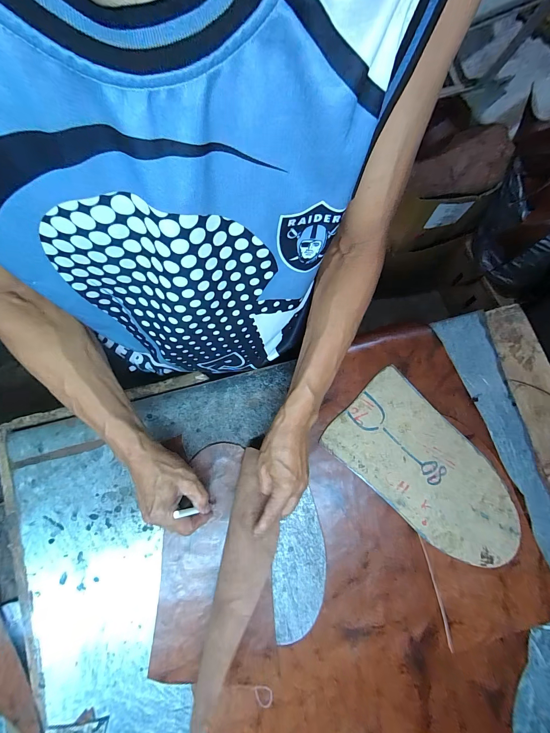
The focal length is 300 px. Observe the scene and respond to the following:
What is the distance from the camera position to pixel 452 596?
41.5 centimetres

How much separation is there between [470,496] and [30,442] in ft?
2.13

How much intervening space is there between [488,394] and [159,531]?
0.54 meters

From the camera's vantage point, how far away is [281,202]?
0.21 meters

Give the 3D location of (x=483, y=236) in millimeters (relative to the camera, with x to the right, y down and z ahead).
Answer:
(798, -499, 1150)

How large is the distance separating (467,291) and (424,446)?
3.651 ft

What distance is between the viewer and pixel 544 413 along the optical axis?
47.1 centimetres

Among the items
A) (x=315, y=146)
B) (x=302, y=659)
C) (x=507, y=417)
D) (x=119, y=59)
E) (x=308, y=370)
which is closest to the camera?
(x=119, y=59)

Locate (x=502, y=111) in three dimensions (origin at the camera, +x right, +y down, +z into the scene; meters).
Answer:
(0.878, -0.983, 1.158)

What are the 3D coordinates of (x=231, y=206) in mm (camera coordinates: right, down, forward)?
(-29, -109, 205)

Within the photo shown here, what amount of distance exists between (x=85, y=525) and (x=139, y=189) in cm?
45.7

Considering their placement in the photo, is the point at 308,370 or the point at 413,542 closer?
the point at 308,370

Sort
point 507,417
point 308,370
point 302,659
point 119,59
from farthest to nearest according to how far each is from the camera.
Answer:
point 507,417, point 302,659, point 308,370, point 119,59

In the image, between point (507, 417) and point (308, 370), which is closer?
point (308, 370)

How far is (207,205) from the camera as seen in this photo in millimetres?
196

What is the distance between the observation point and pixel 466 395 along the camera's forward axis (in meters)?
0.47

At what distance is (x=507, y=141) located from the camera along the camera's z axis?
1120mm

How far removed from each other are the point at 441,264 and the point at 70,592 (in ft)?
5.32

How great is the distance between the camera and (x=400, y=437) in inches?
18.01

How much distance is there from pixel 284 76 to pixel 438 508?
51.0 cm

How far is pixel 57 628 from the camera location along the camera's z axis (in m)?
0.40

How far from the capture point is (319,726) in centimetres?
38.5
